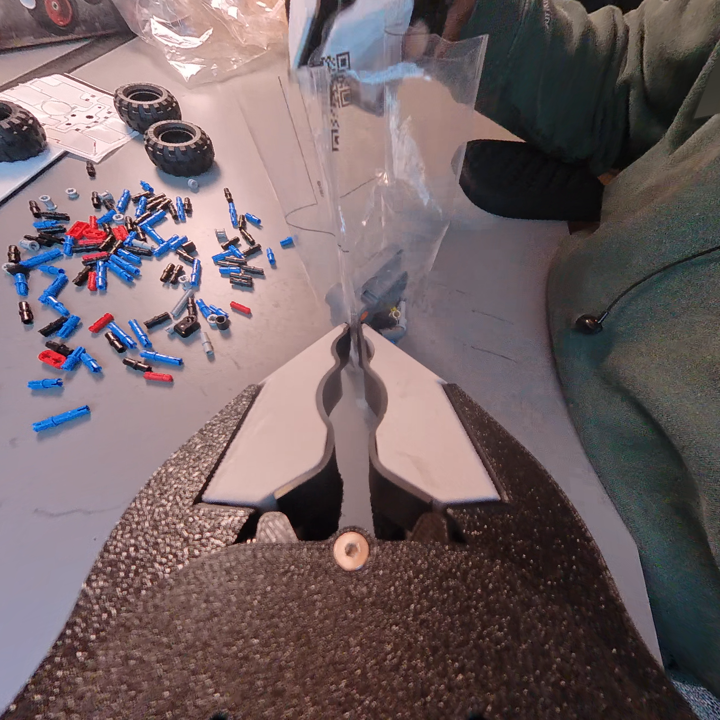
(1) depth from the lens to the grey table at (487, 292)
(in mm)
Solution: Somewhere near 267 mm.
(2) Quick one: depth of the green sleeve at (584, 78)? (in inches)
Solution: It's 11.6 in away.
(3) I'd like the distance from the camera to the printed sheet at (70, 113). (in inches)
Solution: Approximately 11.7 in.
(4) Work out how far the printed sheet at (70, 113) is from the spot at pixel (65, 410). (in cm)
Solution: 32.2 cm
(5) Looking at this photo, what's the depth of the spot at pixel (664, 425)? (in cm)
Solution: 17.0 cm, roughly.
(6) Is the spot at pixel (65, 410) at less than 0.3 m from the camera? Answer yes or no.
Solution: Yes
